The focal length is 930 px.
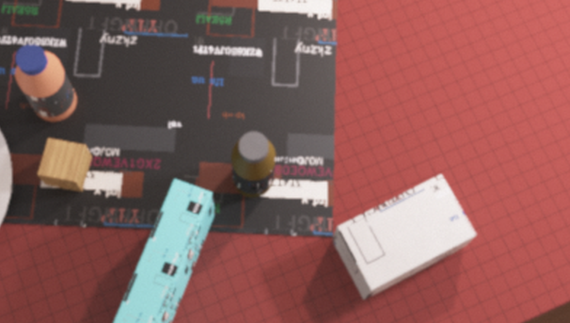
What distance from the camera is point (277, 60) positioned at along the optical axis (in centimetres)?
110.5

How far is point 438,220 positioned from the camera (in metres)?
0.99

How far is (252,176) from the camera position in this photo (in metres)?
0.98

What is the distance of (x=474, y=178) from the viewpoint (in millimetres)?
1074

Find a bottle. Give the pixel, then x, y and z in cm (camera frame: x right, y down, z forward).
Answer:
[44, 83], at (-25.2, -8.2, 97.9)

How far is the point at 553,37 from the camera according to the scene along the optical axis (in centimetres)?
112.9

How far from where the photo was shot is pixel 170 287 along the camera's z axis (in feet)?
3.06

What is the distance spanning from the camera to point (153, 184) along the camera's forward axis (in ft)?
3.46

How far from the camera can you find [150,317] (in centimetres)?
92.4
